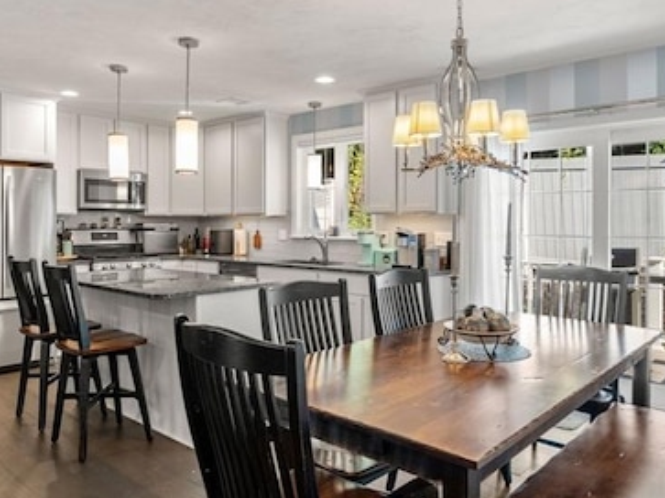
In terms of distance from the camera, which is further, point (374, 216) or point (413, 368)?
point (374, 216)

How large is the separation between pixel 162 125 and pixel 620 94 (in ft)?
15.6

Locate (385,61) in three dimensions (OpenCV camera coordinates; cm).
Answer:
(38, -135, 410)

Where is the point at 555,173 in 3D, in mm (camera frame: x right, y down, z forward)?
(1650, -567, 4268)

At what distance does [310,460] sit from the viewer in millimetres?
1336

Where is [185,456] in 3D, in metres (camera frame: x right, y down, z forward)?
(-0.80, 1.12, 3.24)

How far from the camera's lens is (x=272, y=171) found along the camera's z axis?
6.08 m

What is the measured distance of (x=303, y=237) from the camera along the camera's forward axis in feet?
19.9

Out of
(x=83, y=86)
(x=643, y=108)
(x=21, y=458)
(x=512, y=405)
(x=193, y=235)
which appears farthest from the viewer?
(x=193, y=235)

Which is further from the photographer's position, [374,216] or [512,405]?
[374,216]

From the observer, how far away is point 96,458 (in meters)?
3.21

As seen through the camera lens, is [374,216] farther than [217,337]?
Yes

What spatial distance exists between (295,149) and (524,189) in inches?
102

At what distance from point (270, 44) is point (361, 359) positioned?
91.3 inches

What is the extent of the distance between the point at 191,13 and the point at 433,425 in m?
2.55

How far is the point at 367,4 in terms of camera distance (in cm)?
299

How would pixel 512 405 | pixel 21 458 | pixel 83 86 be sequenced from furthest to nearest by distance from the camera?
pixel 83 86 > pixel 21 458 > pixel 512 405

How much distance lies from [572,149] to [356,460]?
2.94 m

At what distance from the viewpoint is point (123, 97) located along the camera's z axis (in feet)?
17.0

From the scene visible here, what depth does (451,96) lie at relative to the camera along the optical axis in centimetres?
252

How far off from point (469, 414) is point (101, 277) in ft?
10.8

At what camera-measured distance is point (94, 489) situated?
2845 millimetres

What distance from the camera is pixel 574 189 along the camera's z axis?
4178 mm
